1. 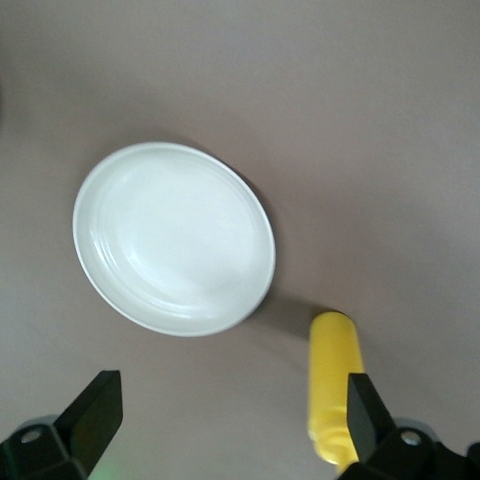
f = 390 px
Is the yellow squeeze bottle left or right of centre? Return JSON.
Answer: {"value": "right"}
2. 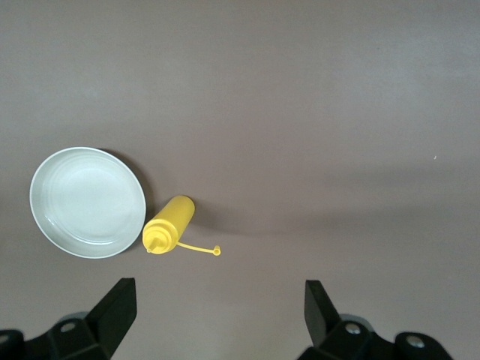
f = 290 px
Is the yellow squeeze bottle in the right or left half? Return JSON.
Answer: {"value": "left"}
